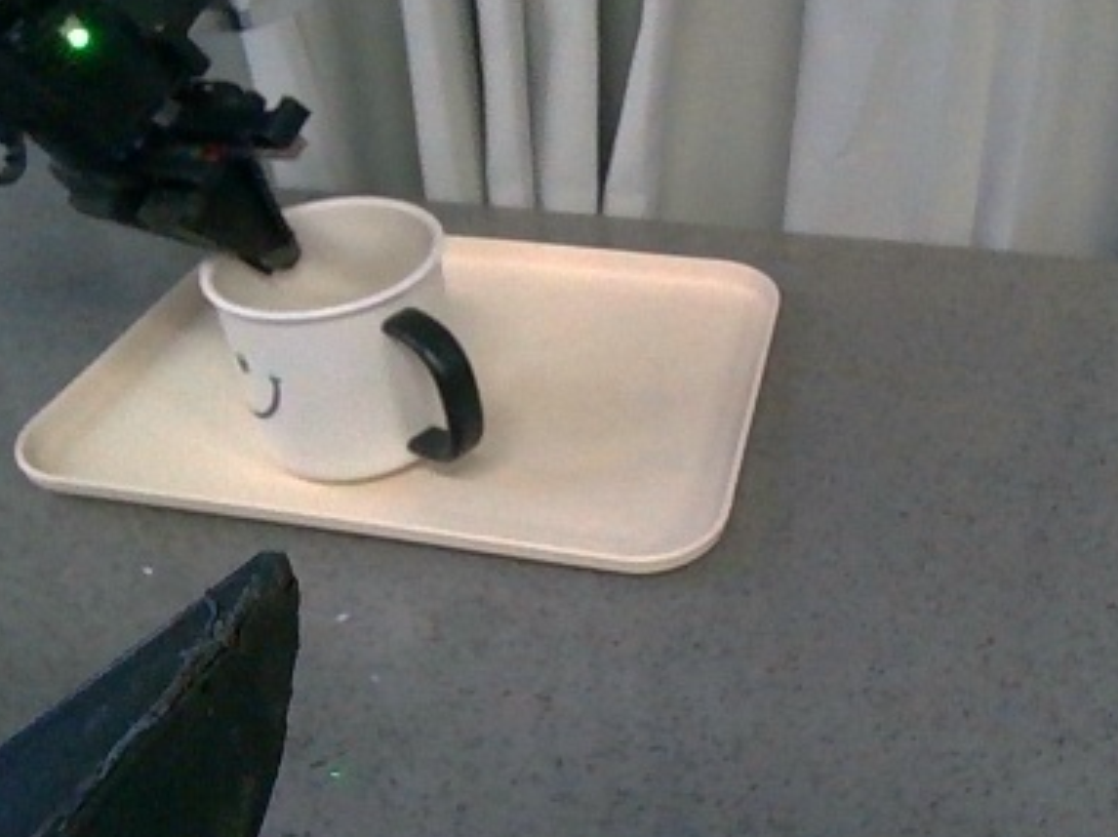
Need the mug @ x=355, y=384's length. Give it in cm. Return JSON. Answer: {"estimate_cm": 12.0}
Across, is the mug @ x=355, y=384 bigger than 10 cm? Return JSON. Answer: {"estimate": false}
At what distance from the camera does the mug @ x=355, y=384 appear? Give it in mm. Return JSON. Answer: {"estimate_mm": 440}
